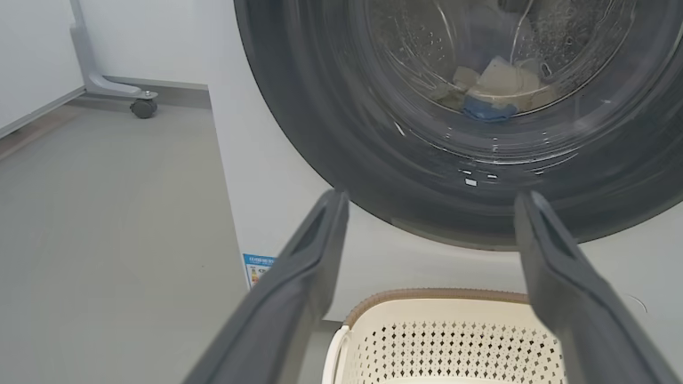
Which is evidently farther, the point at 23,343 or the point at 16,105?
the point at 16,105

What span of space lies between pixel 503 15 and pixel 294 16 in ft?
0.727

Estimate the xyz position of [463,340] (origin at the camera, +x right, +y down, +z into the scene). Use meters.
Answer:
(0.156, 0.190, 0.562)

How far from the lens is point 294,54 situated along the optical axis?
1.315 feet

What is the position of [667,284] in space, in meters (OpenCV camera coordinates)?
(0.397, 0.119, 0.483)

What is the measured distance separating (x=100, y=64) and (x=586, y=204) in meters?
1.373

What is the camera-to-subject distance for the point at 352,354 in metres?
0.516

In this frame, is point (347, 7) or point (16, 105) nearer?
point (347, 7)

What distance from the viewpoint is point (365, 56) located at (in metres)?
0.425

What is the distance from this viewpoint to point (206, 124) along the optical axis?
1279mm

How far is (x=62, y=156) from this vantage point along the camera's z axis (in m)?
1.169

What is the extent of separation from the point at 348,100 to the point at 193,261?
1.703 ft

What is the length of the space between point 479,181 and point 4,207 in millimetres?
984

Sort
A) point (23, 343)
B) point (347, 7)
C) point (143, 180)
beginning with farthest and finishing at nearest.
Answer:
point (143, 180), point (23, 343), point (347, 7)

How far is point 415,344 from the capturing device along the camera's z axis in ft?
1.876

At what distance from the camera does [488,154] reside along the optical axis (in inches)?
17.94

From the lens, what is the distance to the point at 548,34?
0.427 meters
